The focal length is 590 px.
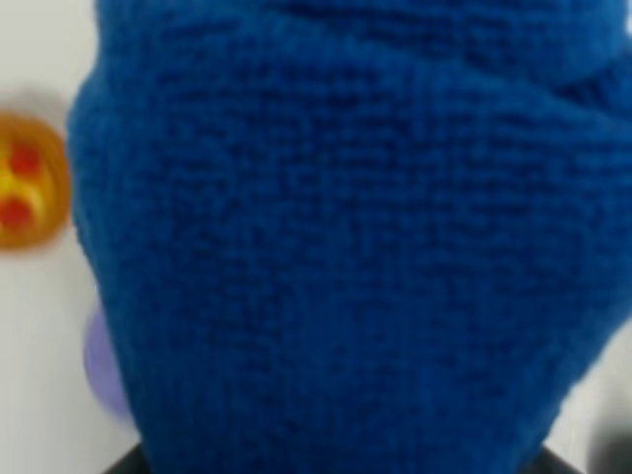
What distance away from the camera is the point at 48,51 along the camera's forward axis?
33.8cm

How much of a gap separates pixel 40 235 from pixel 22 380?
0.080 m

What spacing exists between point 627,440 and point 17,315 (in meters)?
0.351

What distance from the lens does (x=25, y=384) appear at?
1.075ft

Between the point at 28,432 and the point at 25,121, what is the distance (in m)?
0.167

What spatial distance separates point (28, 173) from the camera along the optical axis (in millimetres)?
319

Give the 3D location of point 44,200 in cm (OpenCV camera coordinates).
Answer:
(-14.4, -2.1, 32.2)

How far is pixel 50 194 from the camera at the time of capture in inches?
12.69

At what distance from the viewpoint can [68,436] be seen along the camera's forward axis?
0.328 meters

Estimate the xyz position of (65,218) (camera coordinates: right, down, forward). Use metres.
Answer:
(-0.136, -0.012, 0.329)

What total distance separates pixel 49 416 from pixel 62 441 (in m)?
0.016

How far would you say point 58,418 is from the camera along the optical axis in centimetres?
32.8

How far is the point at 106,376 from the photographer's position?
33.0cm

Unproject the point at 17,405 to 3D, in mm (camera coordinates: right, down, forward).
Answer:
(-161, 89, 327)

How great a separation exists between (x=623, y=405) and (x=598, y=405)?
15 mm

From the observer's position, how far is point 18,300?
1.083 ft

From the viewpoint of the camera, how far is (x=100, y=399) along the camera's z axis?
329 millimetres
